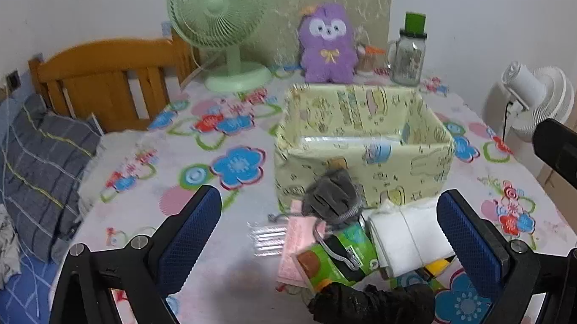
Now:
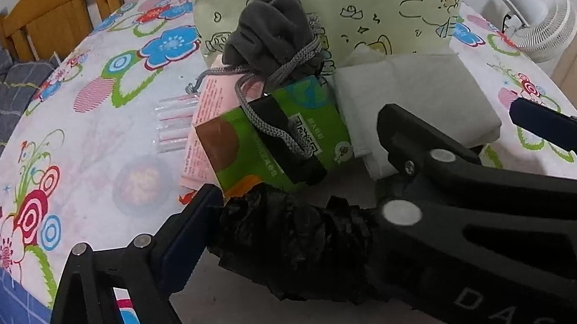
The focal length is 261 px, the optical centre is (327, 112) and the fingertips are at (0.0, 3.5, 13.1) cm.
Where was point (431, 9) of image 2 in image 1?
[431, 167]
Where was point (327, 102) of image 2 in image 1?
[366, 238]
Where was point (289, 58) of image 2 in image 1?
[344, 212]
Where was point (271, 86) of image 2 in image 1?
[332, 226]
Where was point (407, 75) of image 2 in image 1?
[410, 221]
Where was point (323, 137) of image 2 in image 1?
[363, 258]
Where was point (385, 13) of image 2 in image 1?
[401, 174]
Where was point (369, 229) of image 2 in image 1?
[389, 303]
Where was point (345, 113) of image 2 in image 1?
[376, 244]
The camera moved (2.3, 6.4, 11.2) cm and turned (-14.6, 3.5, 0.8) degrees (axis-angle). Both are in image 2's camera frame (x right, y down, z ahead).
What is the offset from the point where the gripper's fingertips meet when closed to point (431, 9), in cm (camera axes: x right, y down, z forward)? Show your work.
Match in image 1: (431, 167)
Lens distortion: too large to triangulate
Estimated depth ≈ 16.5 cm
Right of the camera ≈ 7.4 cm
Down from the camera ≈ -7.4 cm
From the fingertips = (right, down, depth) - fingertips = (7.4, -7.4, 16.5) - (0.0, 3.5, 13.1) = (7.4, -10.9, 3.4) cm
Would closing now pinch that exact spot? no
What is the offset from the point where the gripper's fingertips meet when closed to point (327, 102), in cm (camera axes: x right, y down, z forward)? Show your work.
Match in image 1: (366, 238)
Lens distortion: too large to triangulate
Estimated depth ≈ 13.9 cm
Right of the camera = (x - centre x) * depth / focal length = (327 - 327) * 13.9 / 261 = 0.0 cm
Down from the camera = (y - centre y) * depth / focal length = (102 - 112) * 13.9 / 261 = -0.5 cm
From the fingertips = (right, down, depth) - fingertips = (0.0, -0.5, 13.9) - (0.0, 3.5, 13.1) = (0.0, -4.0, 0.8) cm
Would closing now pinch that exact spot? no
